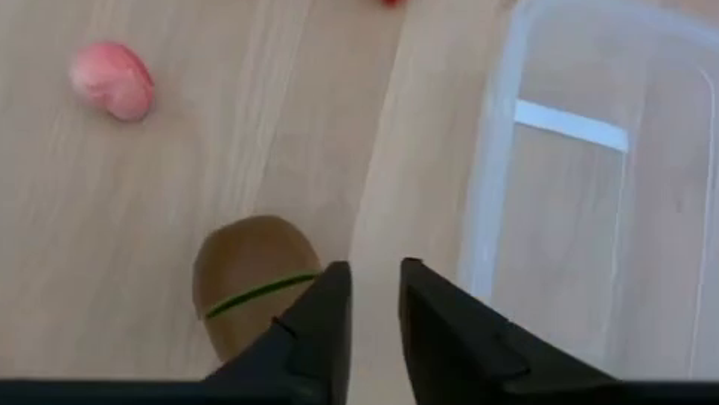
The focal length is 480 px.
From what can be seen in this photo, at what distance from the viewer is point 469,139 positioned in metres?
0.24

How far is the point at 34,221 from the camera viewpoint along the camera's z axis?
0.629 ft

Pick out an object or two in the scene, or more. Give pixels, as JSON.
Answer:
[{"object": "clear tupperware", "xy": [615, 182]}]

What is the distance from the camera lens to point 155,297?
0.659ft

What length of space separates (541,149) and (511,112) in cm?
6.6

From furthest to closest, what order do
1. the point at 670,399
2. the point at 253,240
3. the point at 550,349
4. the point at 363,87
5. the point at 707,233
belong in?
the point at 707,233 > the point at 363,87 > the point at 253,240 > the point at 550,349 > the point at 670,399

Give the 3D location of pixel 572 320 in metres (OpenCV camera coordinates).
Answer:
(0.105, 0.059, 0.246)

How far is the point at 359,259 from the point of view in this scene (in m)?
0.22

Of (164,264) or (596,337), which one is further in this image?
(596,337)

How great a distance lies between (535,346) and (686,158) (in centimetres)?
25.9

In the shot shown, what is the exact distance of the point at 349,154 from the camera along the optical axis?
0.746ft

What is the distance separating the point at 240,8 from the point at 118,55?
6.5cm

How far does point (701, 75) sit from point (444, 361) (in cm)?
28.9

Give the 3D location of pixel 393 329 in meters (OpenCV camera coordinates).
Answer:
(0.015, 0.059, 0.225)

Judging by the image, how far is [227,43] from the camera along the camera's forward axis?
0.717ft

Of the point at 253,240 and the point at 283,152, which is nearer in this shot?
the point at 253,240

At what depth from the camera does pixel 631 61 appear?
10.68 inches

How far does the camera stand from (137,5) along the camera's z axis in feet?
0.69
